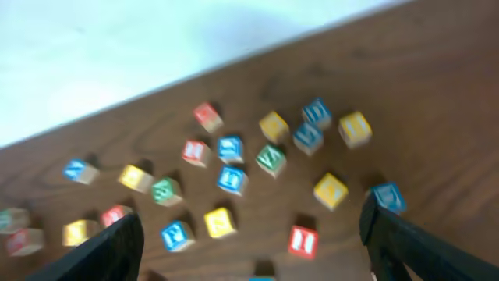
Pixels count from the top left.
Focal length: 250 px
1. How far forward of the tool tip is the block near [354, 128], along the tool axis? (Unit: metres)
Approx. 0.247 metres.
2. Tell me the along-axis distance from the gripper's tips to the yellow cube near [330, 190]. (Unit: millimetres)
Approx. 191 millimetres.
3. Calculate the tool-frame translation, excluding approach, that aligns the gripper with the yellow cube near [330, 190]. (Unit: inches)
4.1 inches to the right; 4.7 inches down.
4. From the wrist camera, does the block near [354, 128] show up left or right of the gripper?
Right.
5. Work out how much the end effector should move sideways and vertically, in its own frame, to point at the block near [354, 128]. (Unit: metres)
0.144 metres to the right; 0.057 metres down.
